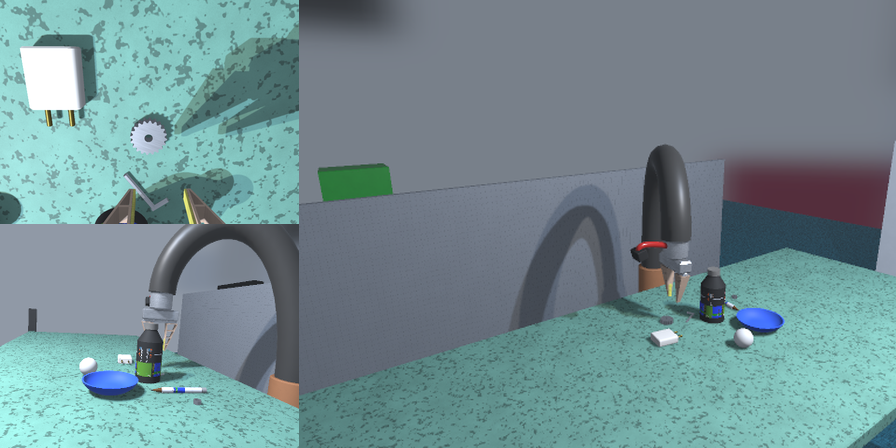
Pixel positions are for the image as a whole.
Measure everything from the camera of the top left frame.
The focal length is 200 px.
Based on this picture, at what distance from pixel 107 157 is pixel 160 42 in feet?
0.37

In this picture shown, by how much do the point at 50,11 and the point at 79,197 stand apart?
0.556 feet

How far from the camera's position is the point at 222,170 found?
0.648 ft

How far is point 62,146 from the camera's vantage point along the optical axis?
0.614 ft

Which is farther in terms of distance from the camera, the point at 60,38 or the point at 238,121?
the point at 238,121

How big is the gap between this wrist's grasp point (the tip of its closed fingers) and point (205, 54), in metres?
0.11

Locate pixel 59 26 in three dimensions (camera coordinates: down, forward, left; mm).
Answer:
(-66, 159, 70)

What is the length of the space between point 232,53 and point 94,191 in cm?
17.9

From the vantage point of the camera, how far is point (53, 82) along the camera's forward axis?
0.15 meters

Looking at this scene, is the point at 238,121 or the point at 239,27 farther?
the point at 238,121

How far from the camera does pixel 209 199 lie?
0.21 meters

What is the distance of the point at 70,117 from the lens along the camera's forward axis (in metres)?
0.17

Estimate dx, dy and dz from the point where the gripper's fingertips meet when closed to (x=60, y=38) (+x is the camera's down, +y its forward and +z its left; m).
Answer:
(-0.115, 0.020, 0.077)

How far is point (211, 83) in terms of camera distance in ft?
0.57

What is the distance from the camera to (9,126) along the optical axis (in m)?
0.18

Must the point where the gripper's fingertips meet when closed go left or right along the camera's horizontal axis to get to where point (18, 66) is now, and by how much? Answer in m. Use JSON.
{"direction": "left", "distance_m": 0.114}

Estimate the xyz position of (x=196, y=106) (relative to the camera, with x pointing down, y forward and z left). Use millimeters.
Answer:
(-4, 179, -41)

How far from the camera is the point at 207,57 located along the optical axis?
16.7 cm

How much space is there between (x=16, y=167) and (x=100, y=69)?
0.12m

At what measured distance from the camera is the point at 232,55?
167 mm

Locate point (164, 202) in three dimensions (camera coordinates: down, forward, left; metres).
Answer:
(0.089, 0.202, -0.015)

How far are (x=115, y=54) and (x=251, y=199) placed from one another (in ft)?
0.63

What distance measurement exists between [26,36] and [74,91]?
0.06 metres
